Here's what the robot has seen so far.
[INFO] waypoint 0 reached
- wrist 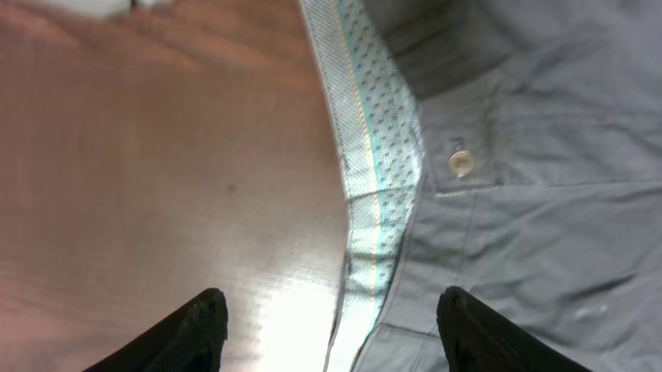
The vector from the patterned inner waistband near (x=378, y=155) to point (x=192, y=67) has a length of 4.9 inches.
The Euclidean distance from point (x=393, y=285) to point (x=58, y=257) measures 8.6 inches.
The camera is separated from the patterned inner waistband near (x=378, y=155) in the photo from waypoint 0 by 8.1 inches.
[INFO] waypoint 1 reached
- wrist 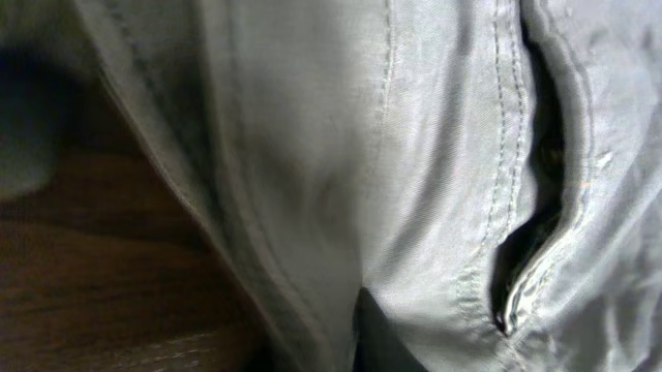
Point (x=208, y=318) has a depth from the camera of 3.3 inches.
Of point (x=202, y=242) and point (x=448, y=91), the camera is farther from point (x=448, y=91).
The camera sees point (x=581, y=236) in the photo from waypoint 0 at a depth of 8.3 inches.
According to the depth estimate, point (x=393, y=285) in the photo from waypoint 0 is 8.4 inches from the camera.
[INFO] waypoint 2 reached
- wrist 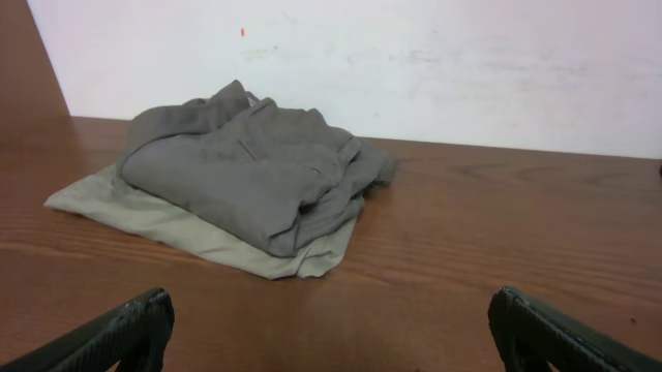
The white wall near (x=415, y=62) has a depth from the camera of 21.5 inches.
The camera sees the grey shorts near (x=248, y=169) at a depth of 13.8 inches.
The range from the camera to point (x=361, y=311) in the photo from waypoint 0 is 8.6 inches.
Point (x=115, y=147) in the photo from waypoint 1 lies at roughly 2.7 inches from the camera.
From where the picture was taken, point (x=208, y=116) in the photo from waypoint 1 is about 3.0 inches away.
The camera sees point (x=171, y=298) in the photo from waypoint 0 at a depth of 8.8 inches.
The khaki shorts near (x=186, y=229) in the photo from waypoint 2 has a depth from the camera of 13.5 inches.
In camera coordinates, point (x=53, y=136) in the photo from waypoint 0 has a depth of 8.1 inches.
